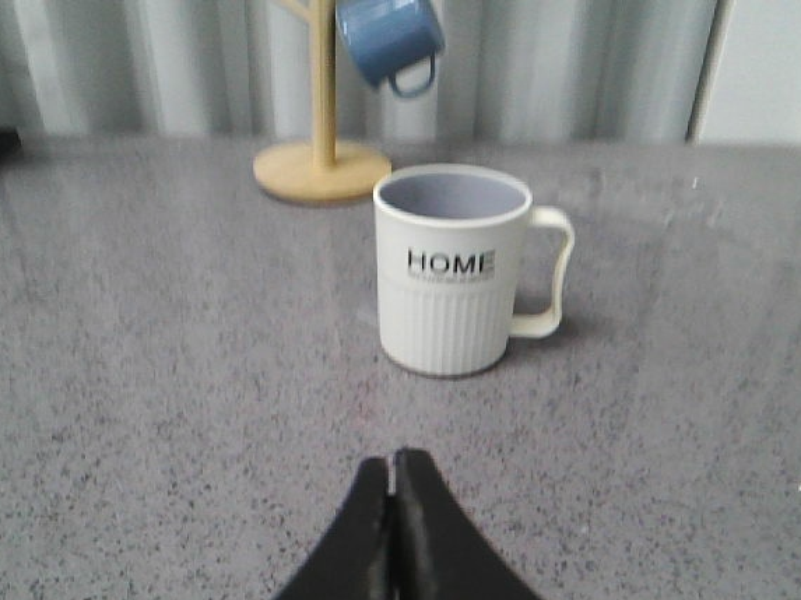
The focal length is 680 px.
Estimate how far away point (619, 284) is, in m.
0.463
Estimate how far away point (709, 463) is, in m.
0.316
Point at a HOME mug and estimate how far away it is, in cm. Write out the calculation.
Position in the image: (468, 315)
Endpoints: (471, 167), (480, 369)
Size in the image = sqrt((480 - 471)**2 + (369 - 167)**2) = 202 px
True size ~ 11.3 cm
Distance from the camera = focal length * true size / size in the image = 680 * 11.3 / 202 = 38.0 cm
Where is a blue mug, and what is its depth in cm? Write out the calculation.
Position in the image: (387, 35)
Endpoints: (347, 48), (442, 48)
Size in the image = 442 - 347 = 95 px
True size ~ 7.5 cm
Distance from the camera = focal length * true size / size in the image = 680 * 7.5 / 95 = 53.7 cm
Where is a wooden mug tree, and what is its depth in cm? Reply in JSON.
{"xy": [319, 171], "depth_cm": 60.6}
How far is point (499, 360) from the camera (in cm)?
38.7
